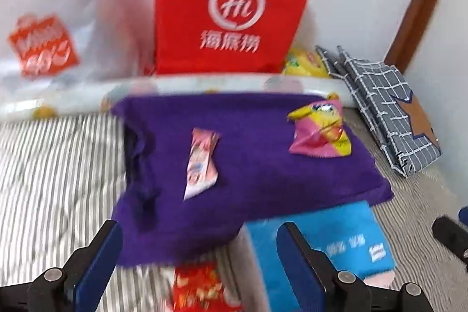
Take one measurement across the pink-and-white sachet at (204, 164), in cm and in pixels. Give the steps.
Physical size: about 3.0 cm
Opposite edges: (187, 163), (214, 166)
Size in pixels = sqrt((214 - 187)^2 + (166 - 163)^2) = 27 px
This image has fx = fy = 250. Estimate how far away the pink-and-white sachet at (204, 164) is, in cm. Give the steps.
Distance from the camera = focal length * physical size / size in pixels = 250 * 3.0 / 27 = 27.8 cm
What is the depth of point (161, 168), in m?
0.294
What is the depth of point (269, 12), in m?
0.333
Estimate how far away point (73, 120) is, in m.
0.336
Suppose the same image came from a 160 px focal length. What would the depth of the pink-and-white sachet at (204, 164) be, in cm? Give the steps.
Distance from the camera = focal length * physical size / size in pixels = 160 * 3.0 / 27 = 17.8 cm
